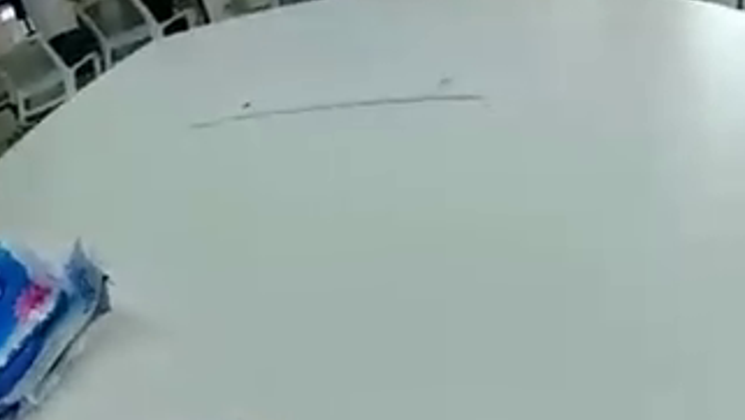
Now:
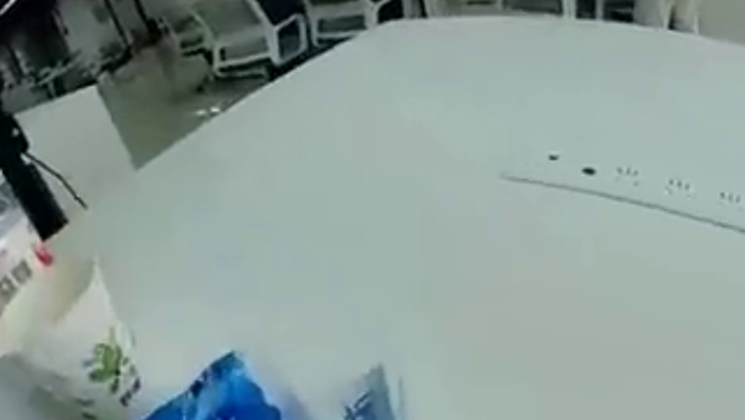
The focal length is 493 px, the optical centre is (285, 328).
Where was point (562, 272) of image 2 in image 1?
[208, 166]
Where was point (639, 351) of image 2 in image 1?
[248, 188]
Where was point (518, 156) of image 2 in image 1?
[203, 113]
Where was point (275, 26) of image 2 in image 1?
[71, 68]
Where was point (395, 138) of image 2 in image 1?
[125, 127]
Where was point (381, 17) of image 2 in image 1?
[165, 34]
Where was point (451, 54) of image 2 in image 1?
[185, 58]
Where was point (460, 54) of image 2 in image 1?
[192, 56]
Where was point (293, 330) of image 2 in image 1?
[47, 249]
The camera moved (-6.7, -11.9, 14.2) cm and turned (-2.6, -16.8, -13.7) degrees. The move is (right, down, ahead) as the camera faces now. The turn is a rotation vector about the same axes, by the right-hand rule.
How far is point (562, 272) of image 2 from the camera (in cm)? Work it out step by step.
Match in image 1: (208, 166)
Lens distortion: too large to triangulate
Depth by eye ≈ 23.9 cm
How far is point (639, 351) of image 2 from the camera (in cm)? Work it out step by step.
Match in image 1: (248, 188)
Lens distortion: too large to triangulate
Depth by eye ≈ 18.7 cm
